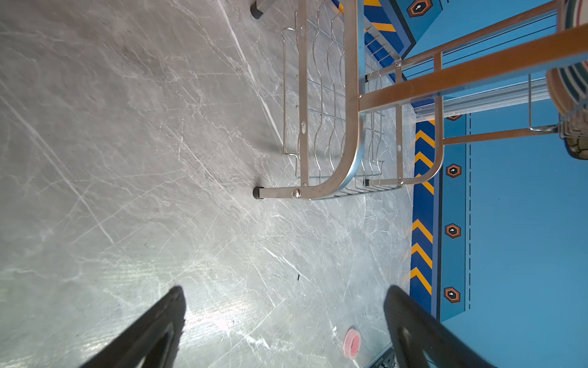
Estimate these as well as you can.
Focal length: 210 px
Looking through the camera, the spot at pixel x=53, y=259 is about 0.153m away.
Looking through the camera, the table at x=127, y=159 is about 0.184m away.
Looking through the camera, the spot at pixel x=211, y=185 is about 0.235m away.
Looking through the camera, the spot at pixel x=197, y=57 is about 0.226m away.
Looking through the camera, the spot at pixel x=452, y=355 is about 0.060m away.
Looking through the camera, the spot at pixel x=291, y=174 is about 0.322m away.
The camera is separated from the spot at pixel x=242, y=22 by 0.264m.
